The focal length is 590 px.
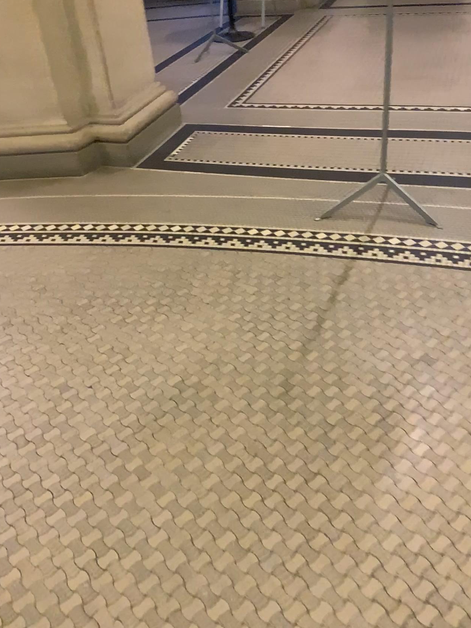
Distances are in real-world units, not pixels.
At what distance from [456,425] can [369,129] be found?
243cm

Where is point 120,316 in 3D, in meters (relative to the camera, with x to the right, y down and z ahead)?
(-0.43, 0.01, 2.24)

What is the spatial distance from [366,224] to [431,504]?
1.45 meters

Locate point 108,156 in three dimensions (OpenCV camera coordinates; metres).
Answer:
(-0.73, -0.90, 3.41)

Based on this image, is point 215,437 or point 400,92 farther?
point 400,92

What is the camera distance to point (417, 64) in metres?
4.47

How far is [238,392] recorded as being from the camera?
1.85 m

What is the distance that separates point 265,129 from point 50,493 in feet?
9.04

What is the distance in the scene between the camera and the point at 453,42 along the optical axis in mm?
4887

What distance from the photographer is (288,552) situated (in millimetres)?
1407

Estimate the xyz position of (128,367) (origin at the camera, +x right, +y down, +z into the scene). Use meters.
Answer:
(-0.36, 0.18, 2.00)

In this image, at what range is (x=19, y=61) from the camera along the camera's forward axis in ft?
10.2

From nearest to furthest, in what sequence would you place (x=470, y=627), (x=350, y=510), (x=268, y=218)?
1. (x=470, y=627)
2. (x=350, y=510)
3. (x=268, y=218)

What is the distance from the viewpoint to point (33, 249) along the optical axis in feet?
8.99

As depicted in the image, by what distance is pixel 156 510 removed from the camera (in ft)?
5.05

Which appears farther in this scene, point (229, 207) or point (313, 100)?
point (313, 100)

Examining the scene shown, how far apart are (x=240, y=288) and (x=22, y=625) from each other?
4.42ft

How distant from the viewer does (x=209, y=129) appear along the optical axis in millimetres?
3792

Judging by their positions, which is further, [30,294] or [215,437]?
[30,294]

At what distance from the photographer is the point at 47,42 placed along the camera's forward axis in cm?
303

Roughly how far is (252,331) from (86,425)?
644 mm

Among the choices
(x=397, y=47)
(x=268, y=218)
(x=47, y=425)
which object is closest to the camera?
(x=47, y=425)

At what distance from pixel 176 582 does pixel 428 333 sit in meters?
1.13
